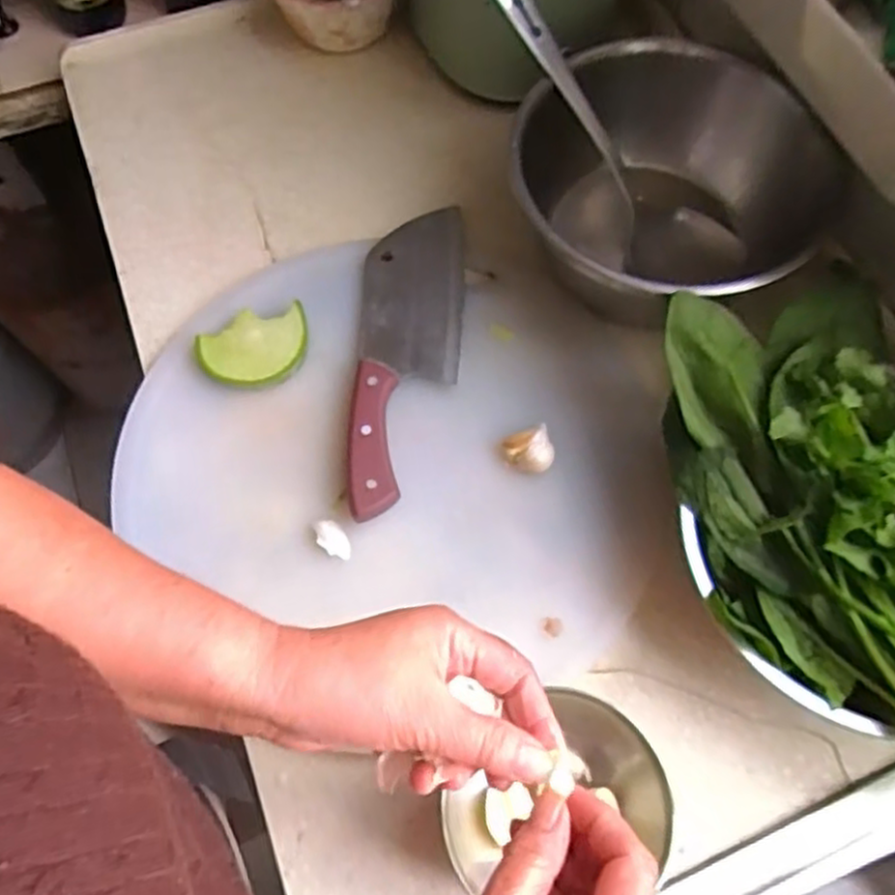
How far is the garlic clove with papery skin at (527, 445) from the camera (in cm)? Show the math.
Edge pixels: (505, 460), (552, 443)
Actual size: about 3.5 cm
Size in pixels = sqrt((552 - 505)^2 + (460 - 443)^2) = 50 px
Focal length: about 740 px
Distance from the camera = focal length * actual size / size in pixels = 740 * 3.5 / 50 = 51.8 cm
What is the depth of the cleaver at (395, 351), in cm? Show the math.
Edge pixels: (418, 216), (391, 506)
Actual size: about 21.6 cm
Size in pixels = sqrt((418 - 391)^2 + (506 - 216)^2) = 291 px
Distance from the camera = focal length * actual size / size in pixels = 740 * 21.6 / 291 = 54.9 cm
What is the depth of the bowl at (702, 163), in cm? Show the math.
Edge pixels: (512, 182), (848, 182)
Actual size: about 24.7 cm
Size in pixels = 848 - 512 = 336 px
Distance from the camera = focal length * actual size / size in pixels = 740 * 24.7 / 336 = 54.4 cm
